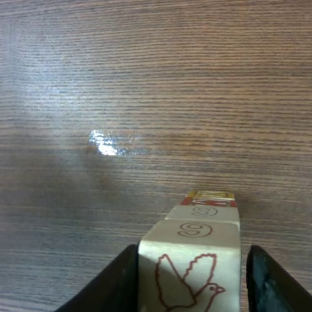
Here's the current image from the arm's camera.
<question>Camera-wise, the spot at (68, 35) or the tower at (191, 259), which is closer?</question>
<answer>The tower at (191, 259)</answer>
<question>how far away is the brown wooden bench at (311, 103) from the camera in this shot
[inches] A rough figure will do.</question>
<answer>7 inches</answer>
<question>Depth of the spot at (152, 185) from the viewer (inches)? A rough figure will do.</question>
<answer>8 inches</answer>
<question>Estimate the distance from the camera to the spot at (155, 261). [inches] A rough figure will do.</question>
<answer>3 inches</answer>
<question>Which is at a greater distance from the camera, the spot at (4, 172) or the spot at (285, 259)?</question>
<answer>The spot at (4, 172)</answer>
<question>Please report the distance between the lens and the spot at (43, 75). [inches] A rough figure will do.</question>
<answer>9 inches</answer>
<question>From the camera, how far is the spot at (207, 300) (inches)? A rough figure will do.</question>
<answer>3 inches</answer>
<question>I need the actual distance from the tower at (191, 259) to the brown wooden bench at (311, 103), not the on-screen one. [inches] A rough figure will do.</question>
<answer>6 inches</answer>
